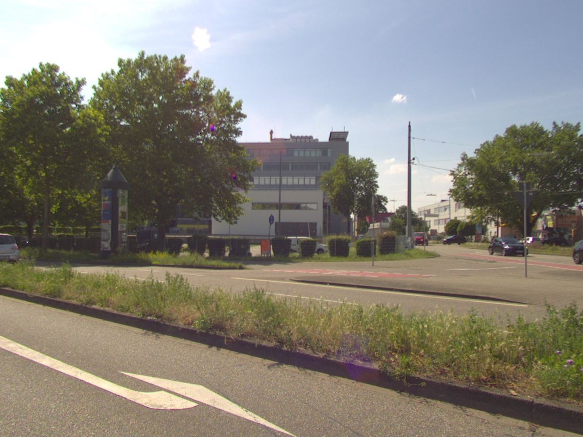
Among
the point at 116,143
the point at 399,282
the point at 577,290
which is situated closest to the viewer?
the point at 577,290

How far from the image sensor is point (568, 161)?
8200 cm

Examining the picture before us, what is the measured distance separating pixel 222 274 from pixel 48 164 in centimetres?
1589

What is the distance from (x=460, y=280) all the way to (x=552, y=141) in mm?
72681

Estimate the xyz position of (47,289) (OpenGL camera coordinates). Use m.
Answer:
(-4.97, -1.40, -9.00)

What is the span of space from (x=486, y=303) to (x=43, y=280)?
1025cm

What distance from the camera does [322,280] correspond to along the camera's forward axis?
15992 mm

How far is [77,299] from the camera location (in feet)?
26.6

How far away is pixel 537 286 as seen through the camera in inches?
592

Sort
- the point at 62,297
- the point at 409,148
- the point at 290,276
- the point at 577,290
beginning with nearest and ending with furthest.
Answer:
the point at 62,297
the point at 577,290
the point at 290,276
the point at 409,148

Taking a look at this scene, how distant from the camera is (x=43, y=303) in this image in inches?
339

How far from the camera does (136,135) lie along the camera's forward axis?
33.3 meters

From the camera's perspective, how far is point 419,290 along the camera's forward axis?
13.1 meters

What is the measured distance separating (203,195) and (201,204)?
37.0 inches

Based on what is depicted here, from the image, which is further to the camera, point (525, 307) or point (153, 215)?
point (153, 215)

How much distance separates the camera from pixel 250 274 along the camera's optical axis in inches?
776

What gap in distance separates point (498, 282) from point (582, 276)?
18.5 feet

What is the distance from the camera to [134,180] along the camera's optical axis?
3197 cm

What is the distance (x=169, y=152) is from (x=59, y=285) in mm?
24649

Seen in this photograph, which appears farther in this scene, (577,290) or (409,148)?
(409,148)

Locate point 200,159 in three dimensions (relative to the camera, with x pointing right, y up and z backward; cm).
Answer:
(-694, 430, -3442)

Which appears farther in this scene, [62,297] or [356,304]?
[356,304]

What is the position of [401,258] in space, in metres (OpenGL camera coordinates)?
(7.24, -2.59, -31.34)
